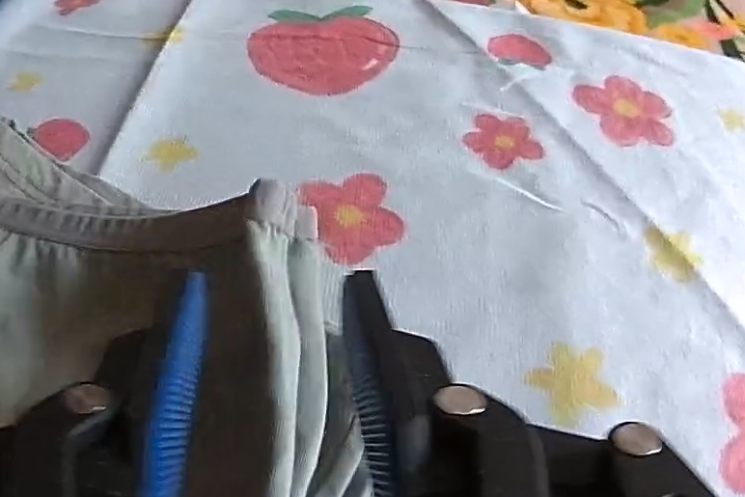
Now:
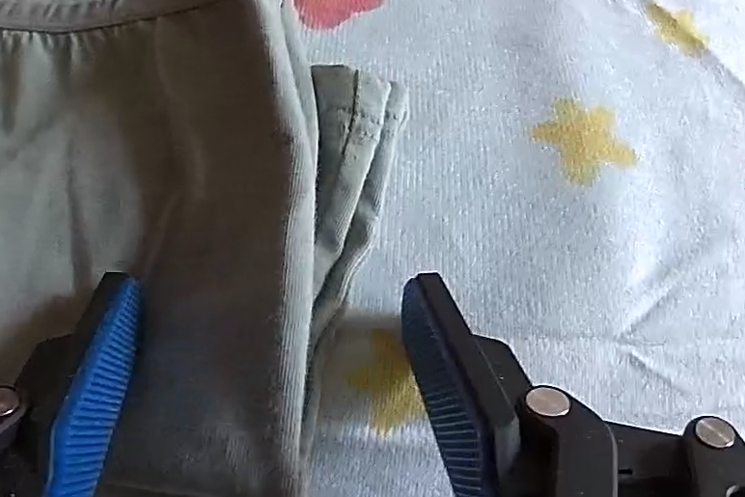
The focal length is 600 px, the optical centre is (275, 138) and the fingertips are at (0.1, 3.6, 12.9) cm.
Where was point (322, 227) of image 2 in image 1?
[325, 483]
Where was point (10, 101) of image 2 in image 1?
[48, 310]
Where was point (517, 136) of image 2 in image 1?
[515, 382]
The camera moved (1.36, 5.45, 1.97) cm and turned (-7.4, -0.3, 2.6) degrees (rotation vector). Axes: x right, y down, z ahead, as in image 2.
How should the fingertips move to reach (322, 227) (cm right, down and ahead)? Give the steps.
In image 1: (325, 483)
Lens distortion: too large to triangulate
Estimated depth ≈ 13.8 cm
Right of the camera = (x − centre x) × depth ÷ focal length = (322 − 275) × 13.8 ÷ 600 = 1.1 cm
Down from the camera = (y − centre y) × depth ÷ focal length = (227 − 138) × 13.8 ÷ 600 = 2.0 cm
From the fingertips = (right, down, depth) − fingertips = (1.1, 2.0, 13.8) − (0.1, 3.6, 12.9) = (1.0, -1.6, 0.9) cm
Between the fingers? maybe
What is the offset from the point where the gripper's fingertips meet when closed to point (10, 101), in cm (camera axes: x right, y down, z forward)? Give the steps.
In image 1: (48, 310)
Lens distortion: too large to triangulate
Estimated depth ≈ 16.1 cm
Right of the camera ≈ -7.7 cm
Down from the camera ≈ -1.1 cm
From the fingertips = (right, down, depth) − fingertips = (-7.7, -1.1, 16.1) − (0.1, 3.6, 12.9) = (-7.8, -4.7, 3.2) cm
Between the fingers? no
